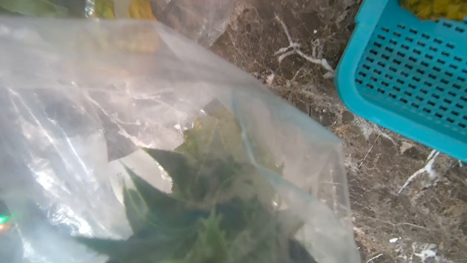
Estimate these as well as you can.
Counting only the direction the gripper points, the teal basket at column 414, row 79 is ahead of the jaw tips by 19 centimetres.
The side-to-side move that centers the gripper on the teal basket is 26 centimetres to the right.
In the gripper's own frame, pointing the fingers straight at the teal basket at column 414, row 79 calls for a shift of 26 centimetres to the right and 3 centimetres up.
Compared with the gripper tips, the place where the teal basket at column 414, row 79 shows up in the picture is higher.
